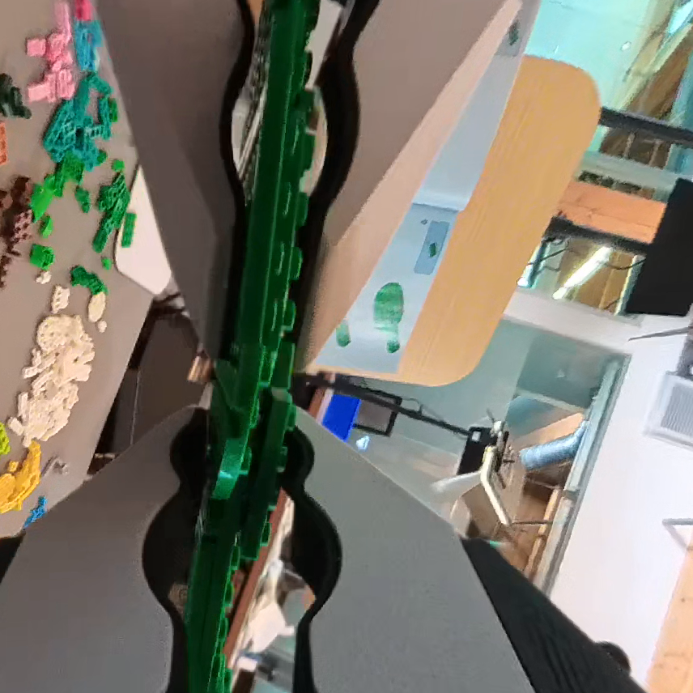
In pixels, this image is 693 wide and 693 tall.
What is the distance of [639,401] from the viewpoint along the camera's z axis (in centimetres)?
430.8

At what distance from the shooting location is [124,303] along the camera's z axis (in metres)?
0.67

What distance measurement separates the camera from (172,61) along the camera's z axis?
10.2 centimetres

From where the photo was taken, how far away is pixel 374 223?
11.5 centimetres

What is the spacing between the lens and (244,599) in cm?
183.1

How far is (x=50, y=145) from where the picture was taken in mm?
456

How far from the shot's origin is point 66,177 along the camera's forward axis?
487 mm
